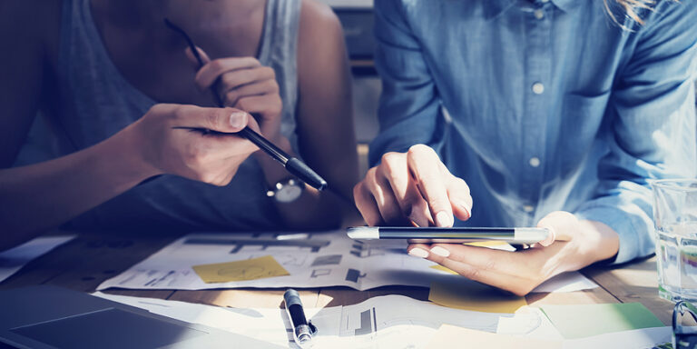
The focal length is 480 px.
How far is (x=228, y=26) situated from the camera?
80 centimetres

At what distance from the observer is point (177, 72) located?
77 centimetres

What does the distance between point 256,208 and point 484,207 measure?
16.3 inches

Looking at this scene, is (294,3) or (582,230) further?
(294,3)

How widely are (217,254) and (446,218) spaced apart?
34 centimetres

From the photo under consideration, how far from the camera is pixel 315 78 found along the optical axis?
0.84 m

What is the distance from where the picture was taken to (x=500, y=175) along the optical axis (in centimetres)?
84

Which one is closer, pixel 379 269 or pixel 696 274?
pixel 696 274

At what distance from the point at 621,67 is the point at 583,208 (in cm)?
23

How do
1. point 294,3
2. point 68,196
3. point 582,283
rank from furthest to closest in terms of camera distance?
point 294,3
point 68,196
point 582,283

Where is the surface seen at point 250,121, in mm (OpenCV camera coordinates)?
(-136, -74, 669)

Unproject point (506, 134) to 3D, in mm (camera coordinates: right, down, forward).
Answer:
(269, -68, 814)

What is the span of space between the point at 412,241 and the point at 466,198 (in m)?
0.10

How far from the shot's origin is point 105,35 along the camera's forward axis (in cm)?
77

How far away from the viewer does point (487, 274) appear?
481 millimetres

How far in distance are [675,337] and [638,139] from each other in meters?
0.39

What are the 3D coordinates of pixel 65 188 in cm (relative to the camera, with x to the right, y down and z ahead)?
(-41, 2, 70)

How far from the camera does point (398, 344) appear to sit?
1.28 ft

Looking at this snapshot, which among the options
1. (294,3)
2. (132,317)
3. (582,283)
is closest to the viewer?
(132,317)

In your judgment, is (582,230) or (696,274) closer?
(696,274)

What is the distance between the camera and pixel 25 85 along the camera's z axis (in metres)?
0.74

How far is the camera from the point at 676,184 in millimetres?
493

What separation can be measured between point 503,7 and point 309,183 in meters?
0.44
